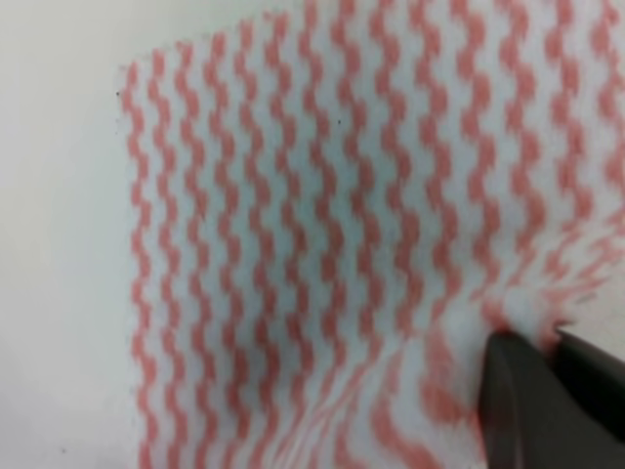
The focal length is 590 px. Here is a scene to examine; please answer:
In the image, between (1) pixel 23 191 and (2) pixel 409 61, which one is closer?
(2) pixel 409 61

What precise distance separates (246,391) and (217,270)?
0.160ft

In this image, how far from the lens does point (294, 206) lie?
0.649ft

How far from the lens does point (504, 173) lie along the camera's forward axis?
0.542ft

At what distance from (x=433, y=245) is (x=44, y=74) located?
0.695ft

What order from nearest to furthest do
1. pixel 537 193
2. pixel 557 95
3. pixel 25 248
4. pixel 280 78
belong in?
pixel 537 193 < pixel 557 95 < pixel 280 78 < pixel 25 248

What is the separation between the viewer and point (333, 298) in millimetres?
180

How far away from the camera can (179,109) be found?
0.248 m

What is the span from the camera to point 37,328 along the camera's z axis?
26.7 cm

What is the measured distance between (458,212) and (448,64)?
58 mm

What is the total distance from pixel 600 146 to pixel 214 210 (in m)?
0.137

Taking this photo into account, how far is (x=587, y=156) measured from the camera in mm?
180

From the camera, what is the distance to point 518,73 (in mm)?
194

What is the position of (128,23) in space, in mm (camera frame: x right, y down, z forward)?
(-77, -101, 266)

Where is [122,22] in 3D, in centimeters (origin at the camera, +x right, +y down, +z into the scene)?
(-8.0, -10.2, 26.7)

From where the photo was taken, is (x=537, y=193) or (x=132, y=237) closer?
(x=537, y=193)

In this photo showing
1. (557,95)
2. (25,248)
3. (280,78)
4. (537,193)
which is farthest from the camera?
(25,248)

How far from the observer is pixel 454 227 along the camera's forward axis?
0.553ft

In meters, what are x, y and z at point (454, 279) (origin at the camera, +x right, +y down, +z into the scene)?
(0.043, 0.008, 0.167)

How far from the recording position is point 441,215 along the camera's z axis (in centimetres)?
17.0

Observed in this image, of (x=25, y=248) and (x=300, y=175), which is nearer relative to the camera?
(x=300, y=175)

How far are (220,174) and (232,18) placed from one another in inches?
2.57

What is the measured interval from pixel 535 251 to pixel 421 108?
0.189 feet
